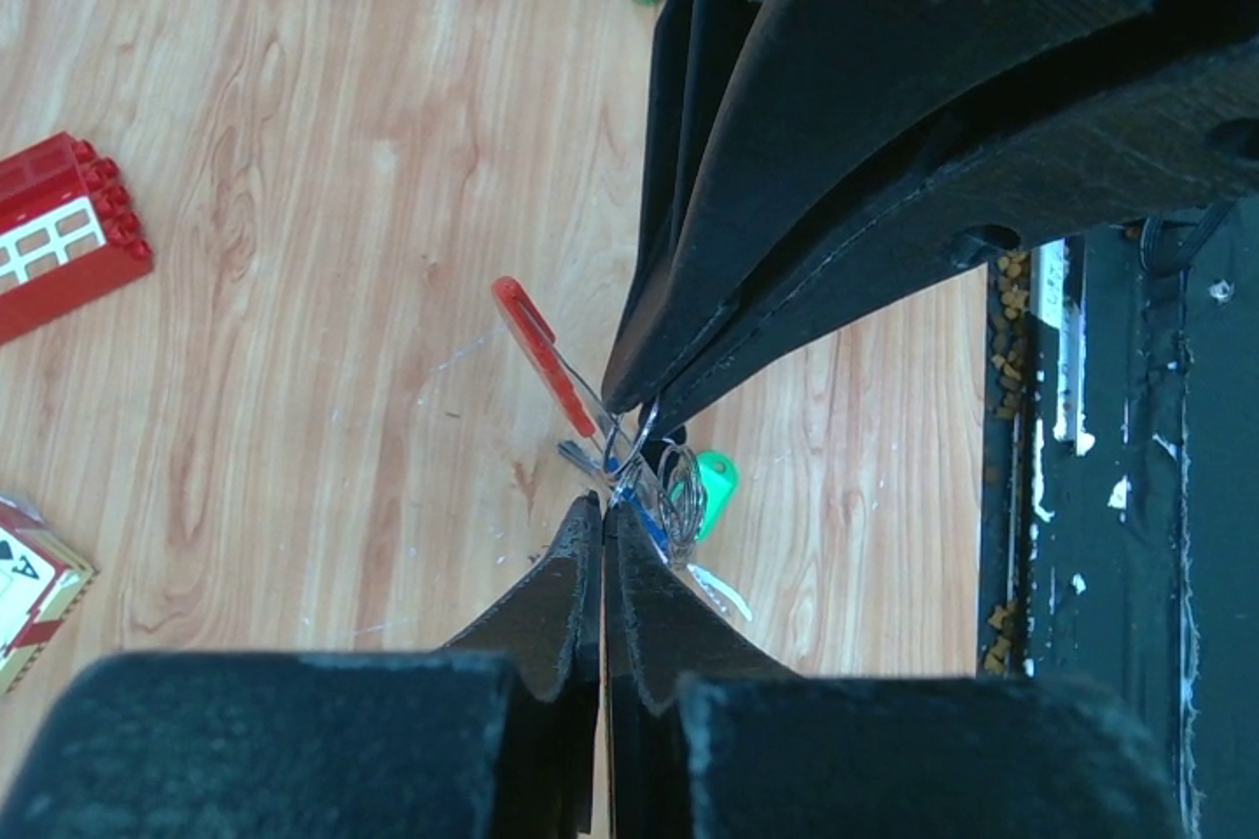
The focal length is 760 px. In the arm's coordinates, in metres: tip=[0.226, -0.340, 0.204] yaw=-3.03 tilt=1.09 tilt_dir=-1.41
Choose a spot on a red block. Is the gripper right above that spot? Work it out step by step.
Red block: at (18, 243)
Where the gripper would land: (646, 550)
Offset right in the image ≈ -0.313 m
Offset up in the image ≈ 0.148 m
Image right, in the arm's axes = (cos(yaw), sin(yaw)) = (cos(-3.03), sin(-3.03)) = (-0.994, -0.111)
Image up, in the arm's axes = (-sin(yaw), cos(yaw)) = (0.111, -0.994)
Move = offset right × image right + offset up × image up = -0.313 × (-0.994, -0.111) + 0.148 × (0.111, -0.994) = (0.328, -0.112) m
New position = tip + move = (0.226, -0.340) + (0.328, -0.112) = (0.554, -0.452) m
Distance to move = √(0.328² + (-0.112)²) = 0.347 m
Lined up (within 0.02 m)? 0.347 ≥ 0.02, so no
